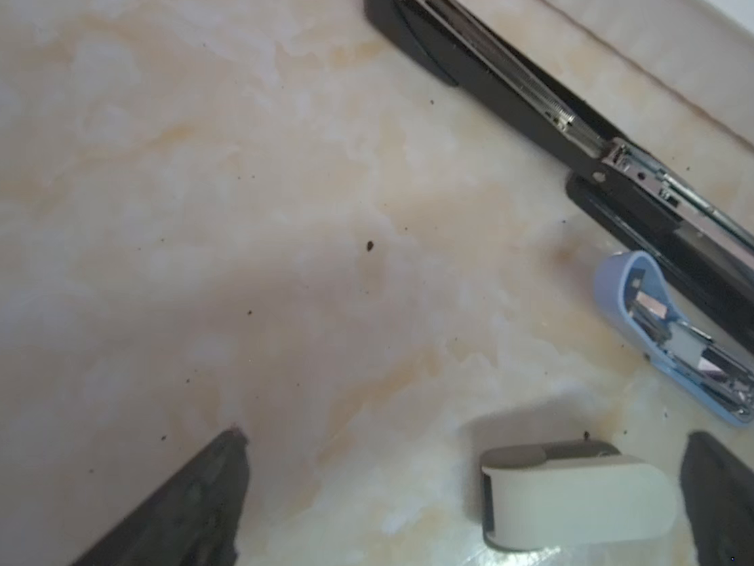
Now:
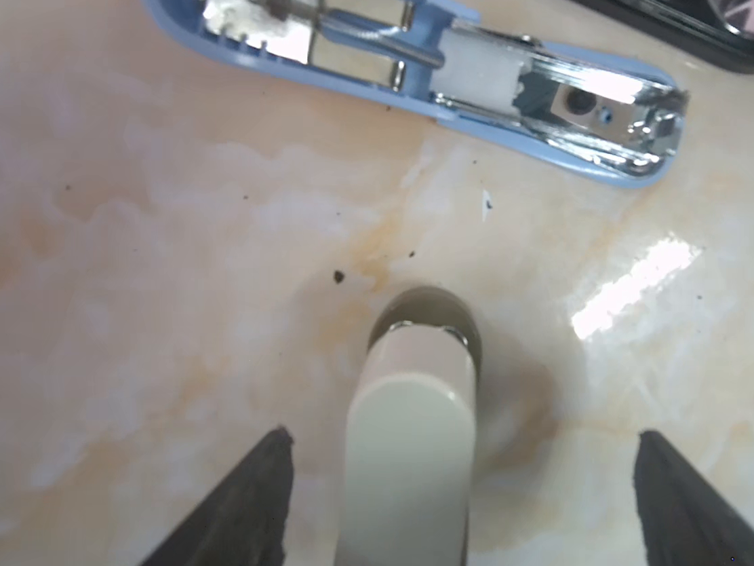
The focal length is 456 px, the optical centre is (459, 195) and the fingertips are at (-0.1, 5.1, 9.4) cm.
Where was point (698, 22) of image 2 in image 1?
out of view
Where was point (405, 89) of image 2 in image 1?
[655, 344]
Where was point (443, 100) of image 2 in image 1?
[670, 355]
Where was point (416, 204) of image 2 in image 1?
[630, 403]
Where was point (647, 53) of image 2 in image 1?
[745, 358]
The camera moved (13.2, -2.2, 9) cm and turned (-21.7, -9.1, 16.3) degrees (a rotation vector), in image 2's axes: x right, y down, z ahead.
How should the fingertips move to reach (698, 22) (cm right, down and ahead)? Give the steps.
Same point in image 1: out of view, so can't triangulate
Depth ≈ 10.6 cm
Right of the camera ≈ 5.6 cm
Down from the camera ≈ -3.8 cm
Offset = (right, down, depth) - fingertips = (5.6, -3.8, 10.6) - (-0.1, 5.1, 9.4) = (5.7, -8.9, 1.2) cm
Is that point where the fingertips would close? no
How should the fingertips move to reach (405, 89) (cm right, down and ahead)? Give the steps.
Same point in image 1: (655, 344)
Lens distortion: small
Corrected for the turn = (655, 344) rotated by (21.7, 9.1, -16.3) degrees = (753, 99)
Parallax in x = 753 - 405 = 348 px
Pixels from centre = 753 - 459 = 294 px
Depth = (focal length · move right - pixels from centre · move ahead) / parallax = (456 · 13.2 - 294 · 9) / 348 = (6019.2 - 2646) / 348 = 3373.2 / 348 = 9.7 cm
Right of the camera ≈ -1.1 cm
Down from the camera ≈ -2.1 cm
Offset = (right, down, depth) - fingertips = (-1.1, -2.1, 9.7) - (-0.1, 5.1, 9.4) = (-1.0, -7.2, 0.3) cm
Is that point where the fingertips would close? no
